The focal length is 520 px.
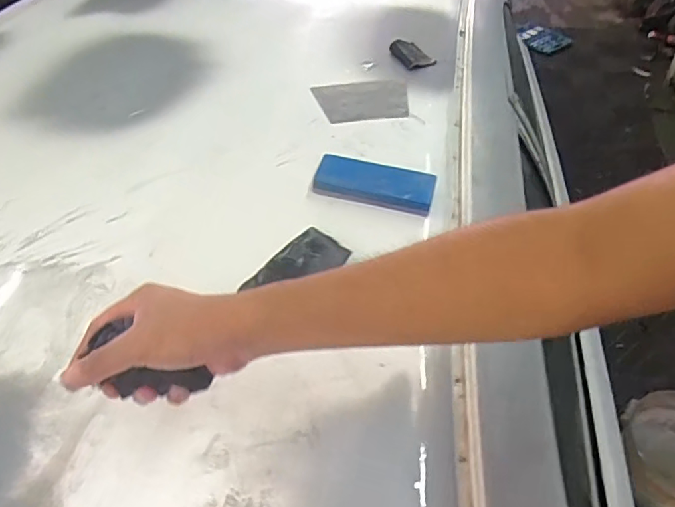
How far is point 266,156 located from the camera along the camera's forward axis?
2.215 ft

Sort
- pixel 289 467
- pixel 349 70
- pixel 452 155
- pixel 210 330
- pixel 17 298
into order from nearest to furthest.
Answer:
pixel 210 330, pixel 289 467, pixel 17 298, pixel 452 155, pixel 349 70

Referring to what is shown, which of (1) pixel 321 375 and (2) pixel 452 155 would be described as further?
(2) pixel 452 155

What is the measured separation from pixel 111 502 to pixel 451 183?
1.636 feet

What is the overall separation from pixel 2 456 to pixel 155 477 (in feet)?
0.461

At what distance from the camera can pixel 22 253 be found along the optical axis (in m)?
0.585

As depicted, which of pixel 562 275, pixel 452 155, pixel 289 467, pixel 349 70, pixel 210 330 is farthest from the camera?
pixel 349 70

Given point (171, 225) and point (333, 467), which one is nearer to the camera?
point (333, 467)

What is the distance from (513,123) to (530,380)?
472 mm

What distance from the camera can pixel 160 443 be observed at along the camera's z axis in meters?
0.462

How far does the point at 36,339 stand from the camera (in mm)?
519

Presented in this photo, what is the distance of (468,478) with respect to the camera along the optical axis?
45.9cm

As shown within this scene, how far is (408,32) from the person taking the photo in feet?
3.276

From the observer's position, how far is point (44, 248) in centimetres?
58.6

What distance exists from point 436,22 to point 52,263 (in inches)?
30.43

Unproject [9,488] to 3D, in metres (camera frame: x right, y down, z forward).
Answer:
(-0.281, 0.202, 0.450)

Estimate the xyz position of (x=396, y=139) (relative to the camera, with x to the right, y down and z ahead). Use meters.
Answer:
(0.080, -0.154, 0.698)

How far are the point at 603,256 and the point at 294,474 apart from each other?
31.0 cm

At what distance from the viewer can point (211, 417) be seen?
0.469 meters

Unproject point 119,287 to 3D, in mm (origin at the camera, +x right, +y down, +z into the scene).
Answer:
(-231, 36, 554)

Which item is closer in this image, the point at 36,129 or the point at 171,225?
the point at 171,225

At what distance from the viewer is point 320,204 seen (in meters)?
0.630

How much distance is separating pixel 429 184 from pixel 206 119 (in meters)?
0.324
